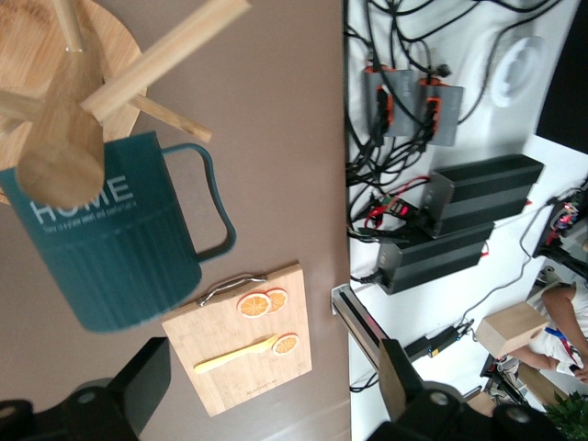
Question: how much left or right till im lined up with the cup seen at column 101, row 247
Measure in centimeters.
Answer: Around 8.6 centimetres to the left.

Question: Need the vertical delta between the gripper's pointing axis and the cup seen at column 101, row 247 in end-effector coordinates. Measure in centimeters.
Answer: Go 5.0 centimetres up.

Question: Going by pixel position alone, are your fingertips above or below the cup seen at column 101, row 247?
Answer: In the image, the fingertips are below the cup seen at column 101, row 247.

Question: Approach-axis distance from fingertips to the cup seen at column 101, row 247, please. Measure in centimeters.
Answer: That'd be 1.4 centimetres.

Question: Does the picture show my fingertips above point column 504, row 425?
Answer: Yes.

